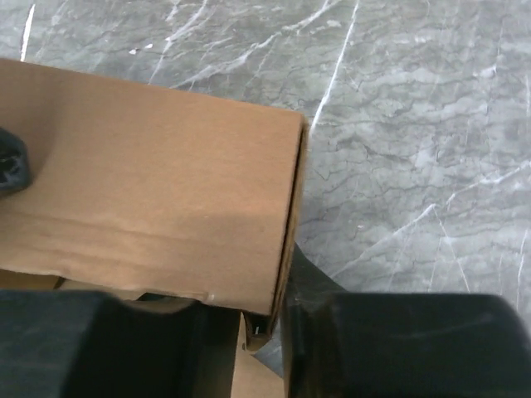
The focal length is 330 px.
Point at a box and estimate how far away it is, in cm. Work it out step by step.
Position in the image: (164, 191)
Edge pixels: (33, 179), (294, 226)
Size in pixels = sqrt((294 - 33)^2 + (226 - 179)^2) = 265 px
Real size: about 6.7 cm
Depth = focal length * real size / size in pixels = 330 * 6.7 / 265 = 8.3 cm
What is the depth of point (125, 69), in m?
0.205
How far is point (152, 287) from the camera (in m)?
0.073
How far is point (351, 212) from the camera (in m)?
0.190
